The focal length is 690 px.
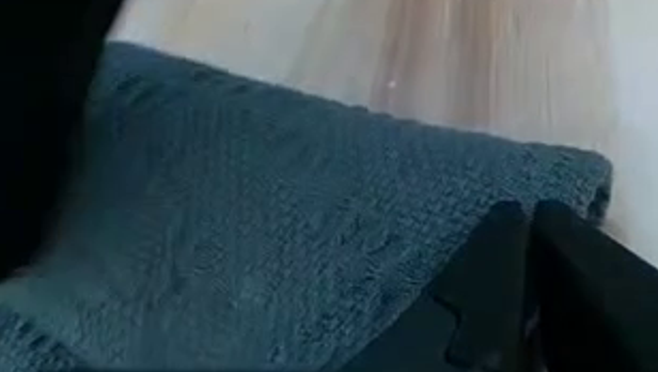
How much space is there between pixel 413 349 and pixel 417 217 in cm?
6.8

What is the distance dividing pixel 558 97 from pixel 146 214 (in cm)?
9.2

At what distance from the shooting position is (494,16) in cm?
16.7

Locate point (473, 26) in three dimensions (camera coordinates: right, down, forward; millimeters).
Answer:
(36, -40, 168)

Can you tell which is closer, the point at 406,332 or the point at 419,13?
the point at 406,332

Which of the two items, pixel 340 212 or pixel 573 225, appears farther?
pixel 340 212

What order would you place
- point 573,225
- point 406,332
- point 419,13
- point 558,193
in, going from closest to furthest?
point 406,332 → point 573,225 → point 558,193 → point 419,13

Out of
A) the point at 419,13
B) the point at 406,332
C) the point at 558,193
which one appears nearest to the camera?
the point at 406,332

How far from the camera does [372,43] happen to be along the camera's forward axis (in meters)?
0.178

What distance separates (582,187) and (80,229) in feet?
0.347

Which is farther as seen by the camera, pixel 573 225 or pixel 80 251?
pixel 80 251

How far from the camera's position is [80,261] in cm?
15.6

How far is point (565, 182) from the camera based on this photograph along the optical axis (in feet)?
0.396

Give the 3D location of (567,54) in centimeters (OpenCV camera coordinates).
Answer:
(5.4, -3.0, 15.0)

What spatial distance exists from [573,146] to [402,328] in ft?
0.268

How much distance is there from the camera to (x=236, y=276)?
13.8cm

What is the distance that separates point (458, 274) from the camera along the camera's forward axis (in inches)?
3.06

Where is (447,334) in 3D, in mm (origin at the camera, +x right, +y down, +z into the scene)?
(11, 14, 65)

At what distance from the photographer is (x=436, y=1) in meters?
0.179

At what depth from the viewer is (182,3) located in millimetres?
225

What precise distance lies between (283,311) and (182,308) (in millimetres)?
21

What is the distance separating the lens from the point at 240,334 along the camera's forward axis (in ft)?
0.429

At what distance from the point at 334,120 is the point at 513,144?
4.2cm
